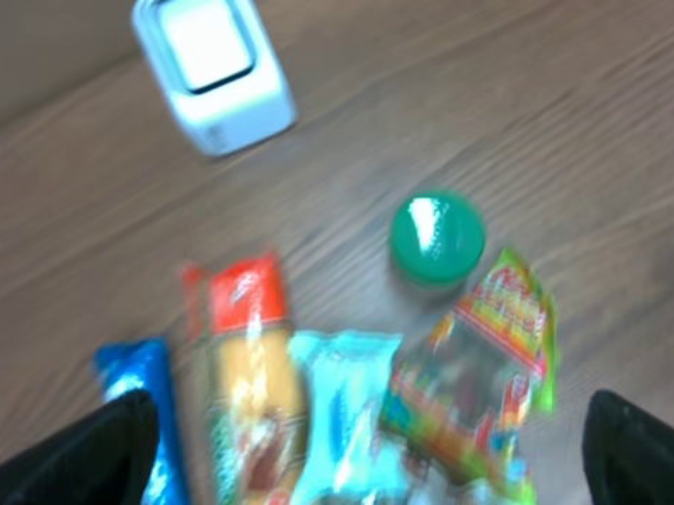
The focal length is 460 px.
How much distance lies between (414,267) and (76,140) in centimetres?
36.1

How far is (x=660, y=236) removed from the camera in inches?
14.47

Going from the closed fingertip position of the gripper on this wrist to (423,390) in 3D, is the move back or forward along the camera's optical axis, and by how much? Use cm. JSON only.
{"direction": "forward", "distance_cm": 23.9}

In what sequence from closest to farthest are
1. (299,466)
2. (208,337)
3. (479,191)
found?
1. (299,466)
2. (208,337)
3. (479,191)

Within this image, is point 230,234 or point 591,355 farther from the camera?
point 230,234

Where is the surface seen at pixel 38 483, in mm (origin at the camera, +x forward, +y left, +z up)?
(63, 40, -31)

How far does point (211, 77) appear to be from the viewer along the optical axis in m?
0.375

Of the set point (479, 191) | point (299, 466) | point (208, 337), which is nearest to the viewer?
point (299, 466)

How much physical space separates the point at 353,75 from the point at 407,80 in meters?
0.053

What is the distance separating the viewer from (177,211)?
42.8 centimetres

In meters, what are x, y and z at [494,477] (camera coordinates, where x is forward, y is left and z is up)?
(0.299, -0.106, -0.152)

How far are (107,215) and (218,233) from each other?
0.109 meters

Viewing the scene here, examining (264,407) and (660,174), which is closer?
(264,407)

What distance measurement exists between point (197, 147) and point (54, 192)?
5.66 inches

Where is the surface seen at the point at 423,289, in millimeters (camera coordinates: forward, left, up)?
(383, -73, -31)

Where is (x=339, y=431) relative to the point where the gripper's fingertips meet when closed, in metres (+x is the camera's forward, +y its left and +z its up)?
(0.226, 0.003, -0.092)

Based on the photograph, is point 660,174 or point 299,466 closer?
point 299,466

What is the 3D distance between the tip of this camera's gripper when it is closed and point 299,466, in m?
0.267

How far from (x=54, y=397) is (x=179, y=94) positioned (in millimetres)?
280

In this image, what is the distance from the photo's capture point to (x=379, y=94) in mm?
427

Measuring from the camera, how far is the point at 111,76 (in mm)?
468

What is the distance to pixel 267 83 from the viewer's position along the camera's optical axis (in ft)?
1.237

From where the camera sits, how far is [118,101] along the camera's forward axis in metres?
0.461

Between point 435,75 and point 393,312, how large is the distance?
0.741 ft

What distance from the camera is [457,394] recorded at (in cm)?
31.9

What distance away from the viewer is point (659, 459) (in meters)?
0.069

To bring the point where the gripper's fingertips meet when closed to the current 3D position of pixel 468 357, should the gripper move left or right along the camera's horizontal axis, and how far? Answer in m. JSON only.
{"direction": "right", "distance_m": 0.091}
